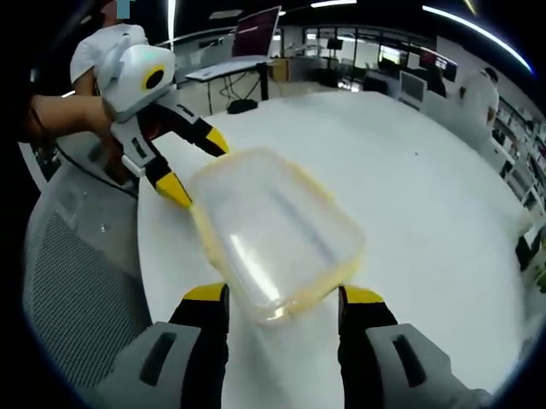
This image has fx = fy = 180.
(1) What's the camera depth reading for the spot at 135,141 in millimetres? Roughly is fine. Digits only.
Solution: 130
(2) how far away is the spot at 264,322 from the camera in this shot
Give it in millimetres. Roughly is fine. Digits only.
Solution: 148
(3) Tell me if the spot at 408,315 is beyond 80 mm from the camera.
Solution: yes
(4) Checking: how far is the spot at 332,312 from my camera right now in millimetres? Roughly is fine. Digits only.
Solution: 152
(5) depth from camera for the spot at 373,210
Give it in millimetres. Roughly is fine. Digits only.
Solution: 233
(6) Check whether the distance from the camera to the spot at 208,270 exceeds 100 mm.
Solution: yes
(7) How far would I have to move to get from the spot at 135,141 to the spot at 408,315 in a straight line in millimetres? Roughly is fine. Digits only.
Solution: 343
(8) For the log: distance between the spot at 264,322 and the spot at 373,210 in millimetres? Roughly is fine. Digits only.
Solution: 201
